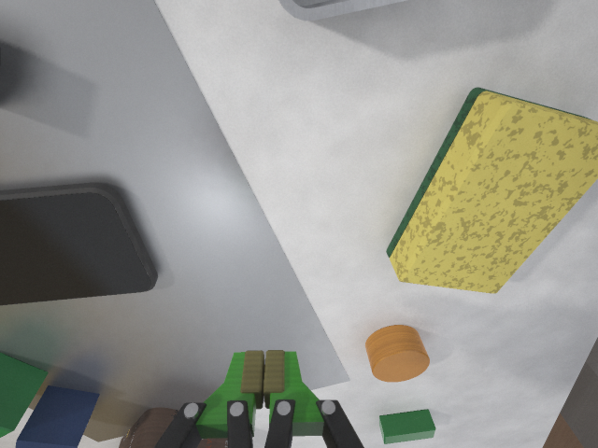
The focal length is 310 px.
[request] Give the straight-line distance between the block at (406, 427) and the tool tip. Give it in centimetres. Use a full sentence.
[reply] The block at (406, 427) sits 27.5 centimetres from the gripper's fingertips.
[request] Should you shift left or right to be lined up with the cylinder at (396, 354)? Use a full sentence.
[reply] To center on the cylinder at (396, 354), the arm must translate right.
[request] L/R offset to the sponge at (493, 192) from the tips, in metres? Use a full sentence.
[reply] The lateral offset of the sponge at (493, 192) from the gripper fingertips is 0.103 metres right.
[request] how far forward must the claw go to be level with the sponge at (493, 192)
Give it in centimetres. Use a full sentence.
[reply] Depth-wise, along the approach, the sponge at (493, 192) lies in front of the fingers by 4.9 centimetres.
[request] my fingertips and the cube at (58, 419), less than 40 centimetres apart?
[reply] yes
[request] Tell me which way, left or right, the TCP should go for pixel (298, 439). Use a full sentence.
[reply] Pixel (298, 439) is positioned to the gripper's right.
